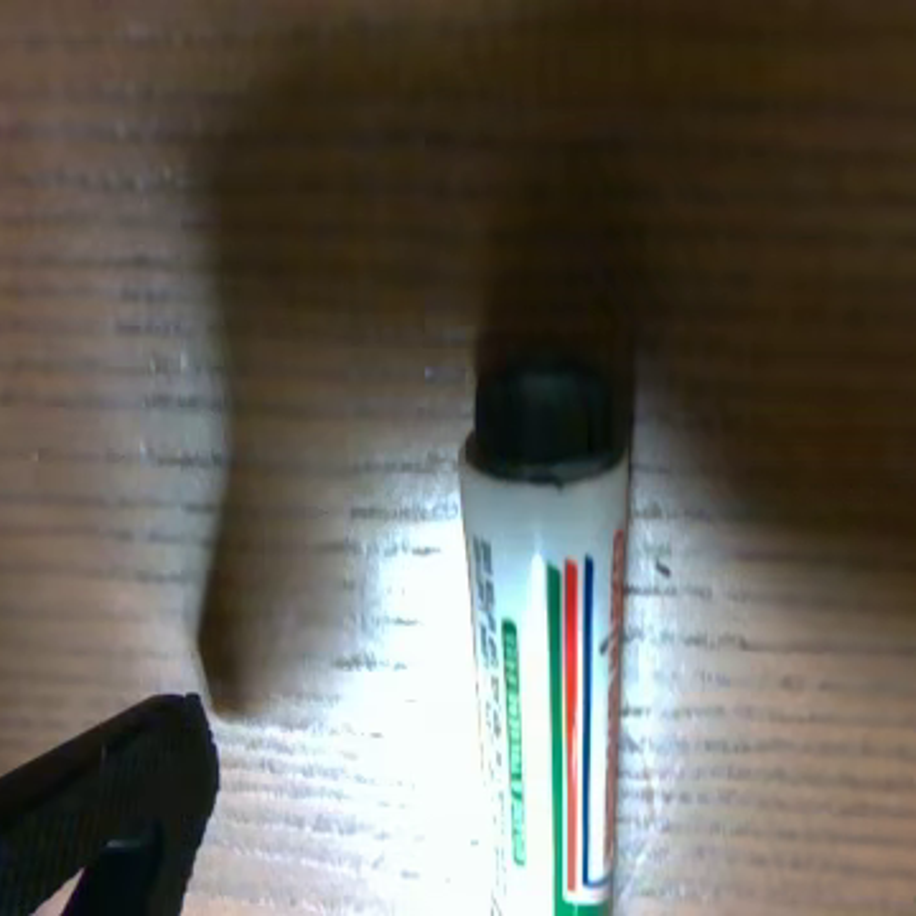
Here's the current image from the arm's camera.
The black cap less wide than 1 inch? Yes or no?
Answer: yes
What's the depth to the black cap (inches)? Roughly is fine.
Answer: 3
